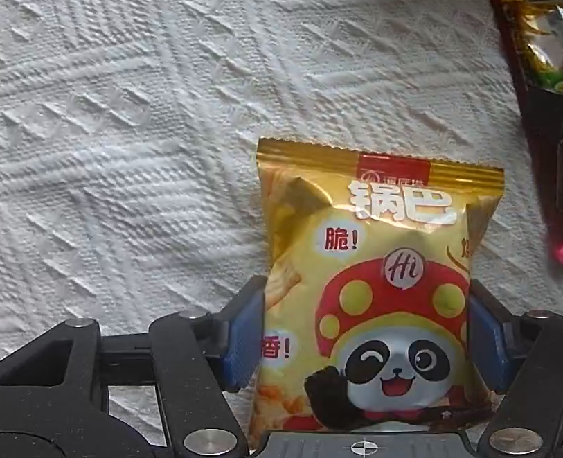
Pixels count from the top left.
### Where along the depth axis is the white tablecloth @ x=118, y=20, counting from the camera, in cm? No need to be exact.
Approximately 17 centimetres.

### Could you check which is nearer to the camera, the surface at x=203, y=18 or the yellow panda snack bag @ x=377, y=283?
The yellow panda snack bag @ x=377, y=283, I think.

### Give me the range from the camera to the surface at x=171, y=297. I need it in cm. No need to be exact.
Its depth is about 17 centimetres.

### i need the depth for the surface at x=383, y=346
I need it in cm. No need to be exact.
Its depth is about 13 centimetres.

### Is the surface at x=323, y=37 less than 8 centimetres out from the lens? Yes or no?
No.

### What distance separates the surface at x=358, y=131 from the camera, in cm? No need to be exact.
It's roughly 18 centimetres from the lens.

